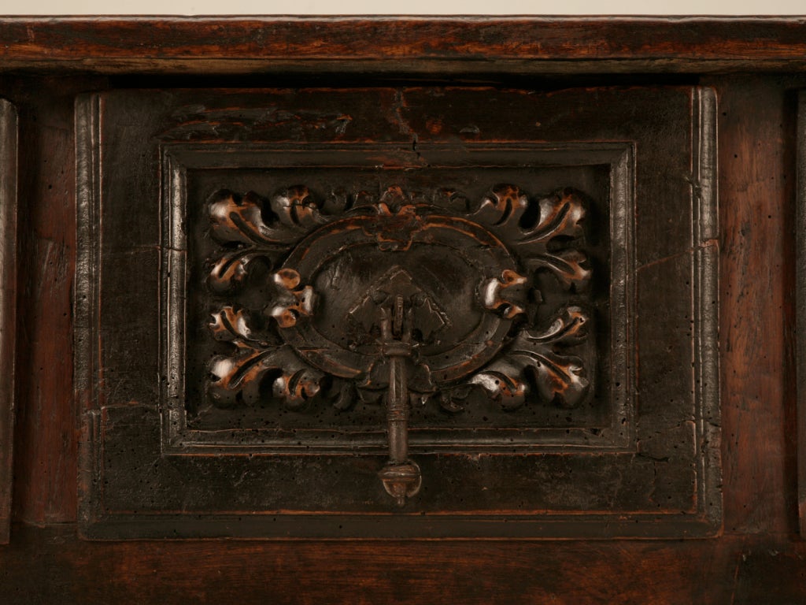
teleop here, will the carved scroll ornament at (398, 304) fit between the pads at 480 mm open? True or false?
True.
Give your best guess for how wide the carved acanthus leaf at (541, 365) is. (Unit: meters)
0.068 m.
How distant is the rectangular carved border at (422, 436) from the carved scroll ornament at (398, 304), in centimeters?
8.1 cm.
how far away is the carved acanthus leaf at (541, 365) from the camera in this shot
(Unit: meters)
0.879 m.
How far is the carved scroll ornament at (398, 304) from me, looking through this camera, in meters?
0.871 m.
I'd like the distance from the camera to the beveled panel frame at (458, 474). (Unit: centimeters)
87.1 cm.
